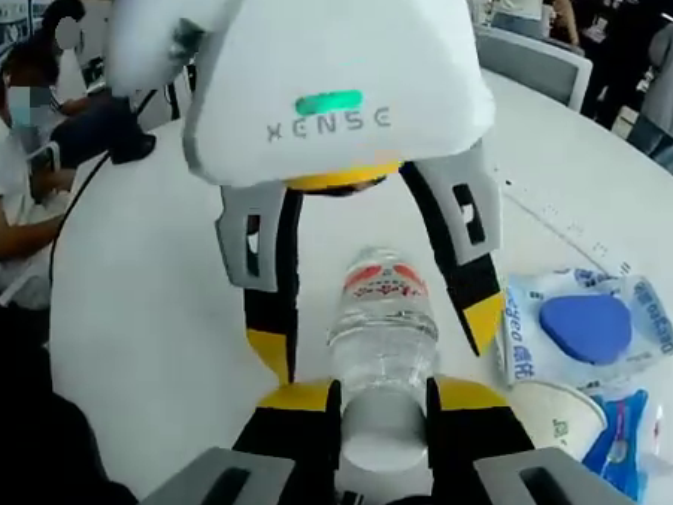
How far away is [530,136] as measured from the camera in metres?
0.495

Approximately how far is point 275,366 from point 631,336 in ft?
1.041

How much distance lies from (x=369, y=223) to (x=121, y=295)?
27.8cm

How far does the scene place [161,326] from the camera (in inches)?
9.90

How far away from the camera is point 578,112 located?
641mm

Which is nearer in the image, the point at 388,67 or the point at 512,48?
the point at 388,67

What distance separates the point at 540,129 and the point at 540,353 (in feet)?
1.751

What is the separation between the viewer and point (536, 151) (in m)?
0.454

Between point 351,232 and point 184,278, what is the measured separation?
178 millimetres

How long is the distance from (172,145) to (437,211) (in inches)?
20.42

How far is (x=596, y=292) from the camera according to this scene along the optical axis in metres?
0.242

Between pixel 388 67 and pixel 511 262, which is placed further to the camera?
pixel 511 262

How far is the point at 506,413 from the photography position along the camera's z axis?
0.077 meters

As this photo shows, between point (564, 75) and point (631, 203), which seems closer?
point (631, 203)

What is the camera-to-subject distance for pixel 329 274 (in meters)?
0.290

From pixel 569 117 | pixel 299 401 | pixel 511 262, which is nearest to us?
pixel 299 401

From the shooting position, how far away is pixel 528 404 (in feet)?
0.474

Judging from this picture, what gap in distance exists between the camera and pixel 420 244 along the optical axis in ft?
1.024

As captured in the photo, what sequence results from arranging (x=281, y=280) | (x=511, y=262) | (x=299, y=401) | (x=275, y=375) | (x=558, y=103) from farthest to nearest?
(x=558, y=103), (x=511, y=262), (x=275, y=375), (x=281, y=280), (x=299, y=401)

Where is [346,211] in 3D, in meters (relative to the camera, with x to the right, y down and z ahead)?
(0.011, -0.045, 0.348)

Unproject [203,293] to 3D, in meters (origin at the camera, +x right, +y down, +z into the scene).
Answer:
(-0.125, 0.039, 0.277)

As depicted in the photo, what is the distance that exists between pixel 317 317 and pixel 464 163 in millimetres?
190

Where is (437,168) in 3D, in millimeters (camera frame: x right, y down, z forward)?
(35, -30, 105)
